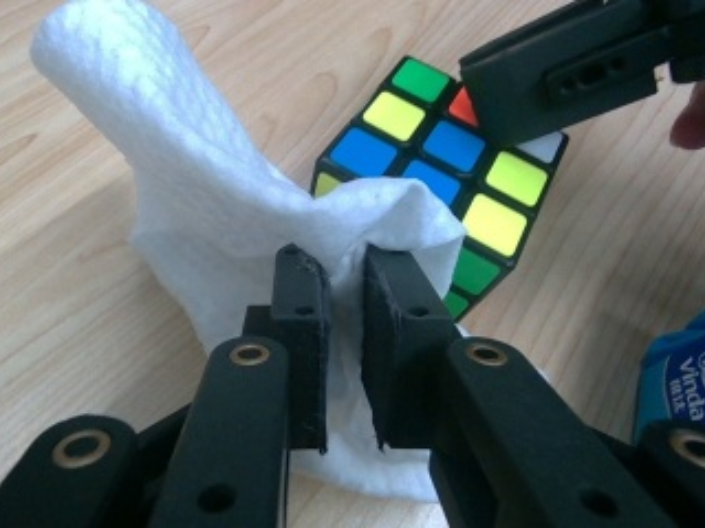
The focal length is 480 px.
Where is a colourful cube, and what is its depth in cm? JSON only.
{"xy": [413, 137], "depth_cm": 13.0}
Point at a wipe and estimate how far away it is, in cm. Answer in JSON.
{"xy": [128, 71], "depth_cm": 7.2}
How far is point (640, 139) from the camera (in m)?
0.226
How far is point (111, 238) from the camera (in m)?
0.169
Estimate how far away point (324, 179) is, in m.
0.129
